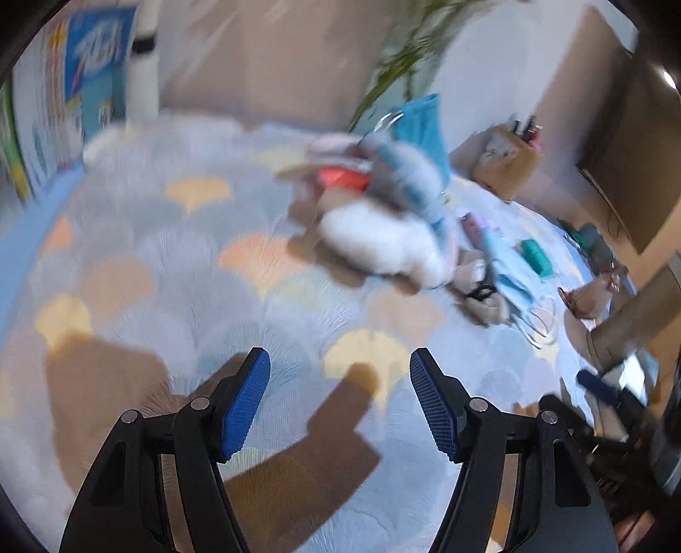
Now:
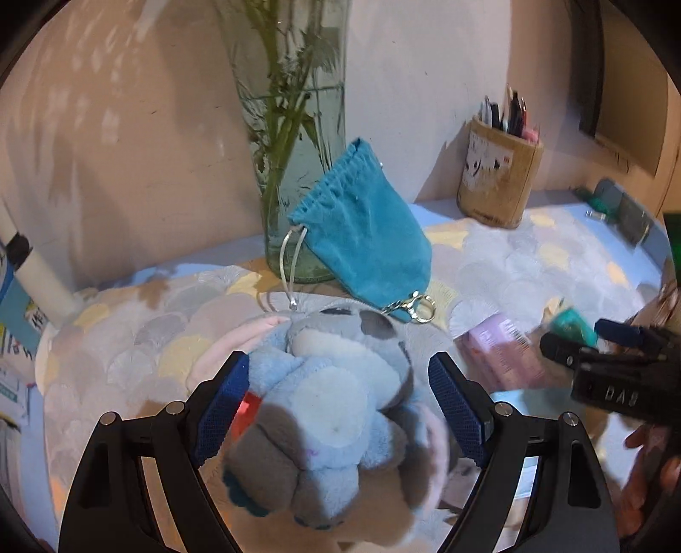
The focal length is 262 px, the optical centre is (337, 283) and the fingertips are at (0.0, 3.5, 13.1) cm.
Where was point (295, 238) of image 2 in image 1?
[389, 118]
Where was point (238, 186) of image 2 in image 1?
[339, 91]
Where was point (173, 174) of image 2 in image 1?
[302, 62]
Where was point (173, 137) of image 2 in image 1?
[317, 40]
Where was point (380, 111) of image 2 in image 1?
[445, 91]
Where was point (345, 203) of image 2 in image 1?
[418, 118]
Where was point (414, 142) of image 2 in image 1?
[456, 120]
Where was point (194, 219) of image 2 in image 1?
[295, 98]
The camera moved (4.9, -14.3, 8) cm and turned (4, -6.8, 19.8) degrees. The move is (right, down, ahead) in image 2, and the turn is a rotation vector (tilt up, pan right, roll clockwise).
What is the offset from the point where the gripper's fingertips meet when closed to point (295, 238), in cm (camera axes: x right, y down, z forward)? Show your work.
Match in image 1: (389, 118)
Lens distortion: too large to triangulate
Estimated depth ~ 16.3 cm
Right of the camera = (x - centre x) * depth / focal length = (295 - 337) * 16.3 / 262 = -2.6 cm
Down from the camera = (y - centre y) * depth / focal length = (238 - 283) * 16.3 / 262 = -2.8 cm
Offset = (right, down, depth) - fingertips = (-2.6, -2.8, 16.3) - (0.0, 3.5, 13.1) = (-2.6, -6.3, 3.2) cm
Between the fingers? no
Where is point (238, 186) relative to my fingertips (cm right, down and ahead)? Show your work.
Match in image 1: (339, 91)
Lens distortion: too large to triangulate
Estimated depth ~ 23.5 cm
Right of the camera ~ -9.9 cm
Down from the camera ~ -9.8 cm
Offset = (right, down, depth) - fingertips = (-9.9, -9.8, 23.5) - (0.0, 3.5, 13.1) = (-9.9, -13.3, 10.4) cm
Between the fingers? no
